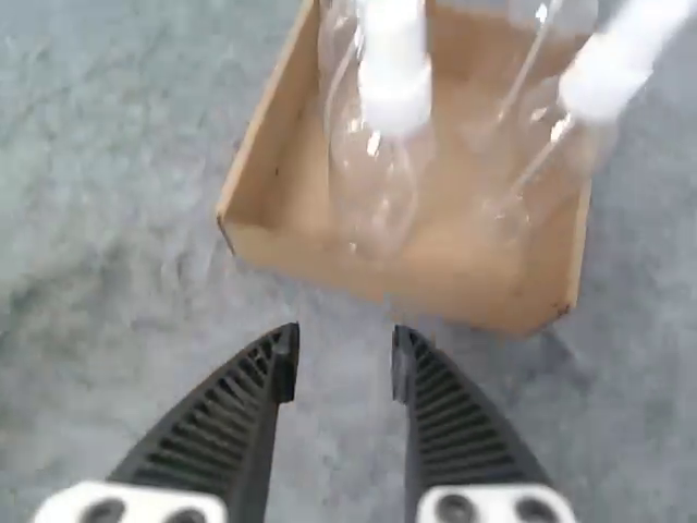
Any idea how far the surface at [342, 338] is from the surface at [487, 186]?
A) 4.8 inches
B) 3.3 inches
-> A)
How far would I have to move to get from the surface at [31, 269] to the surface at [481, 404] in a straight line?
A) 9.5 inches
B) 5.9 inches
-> A)
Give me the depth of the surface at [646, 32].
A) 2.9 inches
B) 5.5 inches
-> B)
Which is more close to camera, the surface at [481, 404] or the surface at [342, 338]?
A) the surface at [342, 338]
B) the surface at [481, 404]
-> B)
